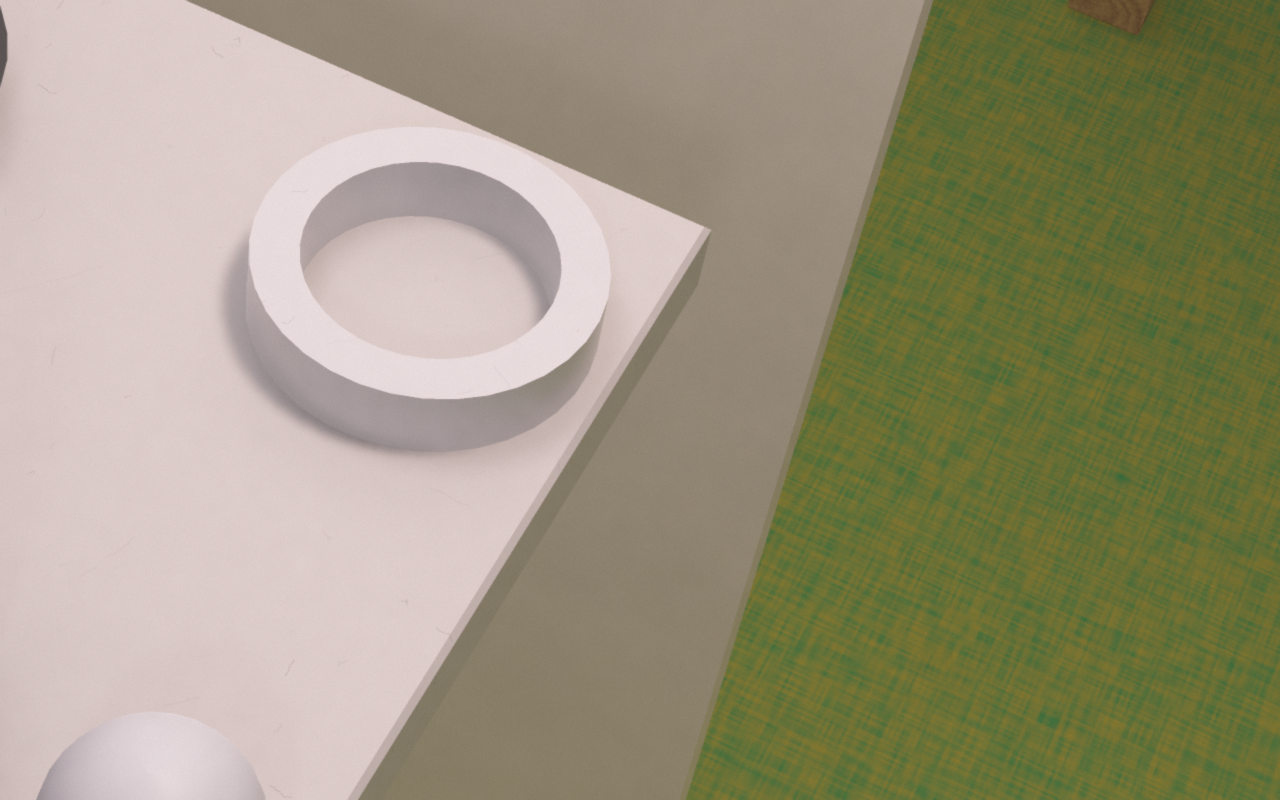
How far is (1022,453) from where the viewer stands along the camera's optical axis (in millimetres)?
1928

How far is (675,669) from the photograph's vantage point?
1.402 metres

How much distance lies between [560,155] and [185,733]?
0.550 metres

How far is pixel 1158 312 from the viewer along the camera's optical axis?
2031 millimetres

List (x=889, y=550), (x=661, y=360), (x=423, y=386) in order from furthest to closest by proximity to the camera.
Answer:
(x=889, y=550) → (x=661, y=360) → (x=423, y=386)

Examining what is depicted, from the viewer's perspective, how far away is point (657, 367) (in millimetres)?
1247

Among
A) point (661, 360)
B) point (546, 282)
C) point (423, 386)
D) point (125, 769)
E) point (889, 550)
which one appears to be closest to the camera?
point (125, 769)

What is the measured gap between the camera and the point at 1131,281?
2.046m

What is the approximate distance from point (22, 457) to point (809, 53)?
41.5 cm

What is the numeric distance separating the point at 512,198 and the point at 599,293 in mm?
46

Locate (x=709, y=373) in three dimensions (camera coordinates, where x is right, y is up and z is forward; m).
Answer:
(0.031, 0.012, 1.235)

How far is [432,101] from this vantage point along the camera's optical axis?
118.9 centimetres

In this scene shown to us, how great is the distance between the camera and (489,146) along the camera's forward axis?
84.2 centimetres

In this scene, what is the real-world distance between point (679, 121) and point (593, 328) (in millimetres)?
347

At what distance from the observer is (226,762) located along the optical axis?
66.6 cm

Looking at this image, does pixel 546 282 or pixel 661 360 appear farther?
pixel 661 360

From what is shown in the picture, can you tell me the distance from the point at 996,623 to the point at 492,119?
0.764m

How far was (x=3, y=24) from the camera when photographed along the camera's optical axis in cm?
83.9

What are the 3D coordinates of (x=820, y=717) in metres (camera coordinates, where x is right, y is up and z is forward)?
(0.114, -0.200, 1.767)

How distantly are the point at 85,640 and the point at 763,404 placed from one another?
1.762ft

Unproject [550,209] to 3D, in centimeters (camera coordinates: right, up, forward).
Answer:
(-2.6, 5.6, 82.9)

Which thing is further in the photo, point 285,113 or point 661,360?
point 661,360
